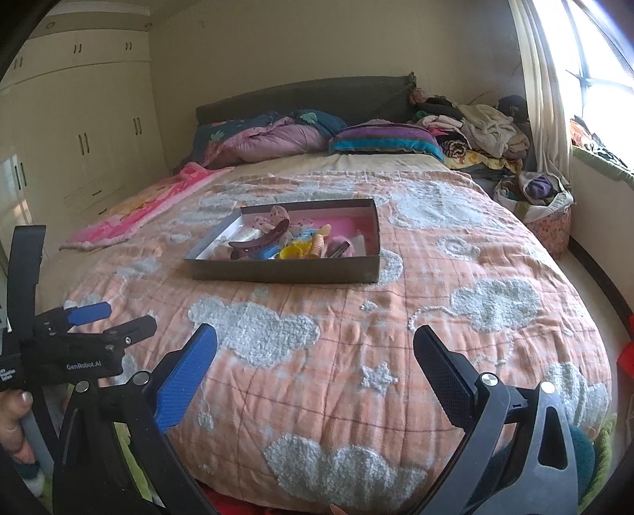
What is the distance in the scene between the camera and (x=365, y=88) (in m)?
1.723

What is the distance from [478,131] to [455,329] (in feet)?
5.623

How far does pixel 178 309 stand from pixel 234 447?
21.4cm

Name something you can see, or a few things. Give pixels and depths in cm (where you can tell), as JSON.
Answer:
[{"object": "brown clip", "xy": [259, 243], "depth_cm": 37.2}, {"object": "basket", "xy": [547, 222]}]

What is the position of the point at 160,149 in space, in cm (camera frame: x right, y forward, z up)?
(-195.4, 238.6, 138.7)

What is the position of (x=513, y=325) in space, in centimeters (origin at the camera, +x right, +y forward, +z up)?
(24.0, 21.3, -7.9)

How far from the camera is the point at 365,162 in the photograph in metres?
1.012

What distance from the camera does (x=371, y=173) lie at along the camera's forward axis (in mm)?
792

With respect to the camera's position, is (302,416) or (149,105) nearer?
(302,416)

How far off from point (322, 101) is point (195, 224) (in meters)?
1.856

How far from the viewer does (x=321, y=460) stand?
156 millimetres

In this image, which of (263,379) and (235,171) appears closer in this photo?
(263,379)

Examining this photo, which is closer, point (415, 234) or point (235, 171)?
point (415, 234)

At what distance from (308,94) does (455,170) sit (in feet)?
4.679

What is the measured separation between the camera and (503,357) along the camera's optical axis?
186 mm

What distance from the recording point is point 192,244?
483 millimetres

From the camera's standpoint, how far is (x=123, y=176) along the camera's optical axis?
6.282 ft

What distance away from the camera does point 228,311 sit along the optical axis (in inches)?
11.99
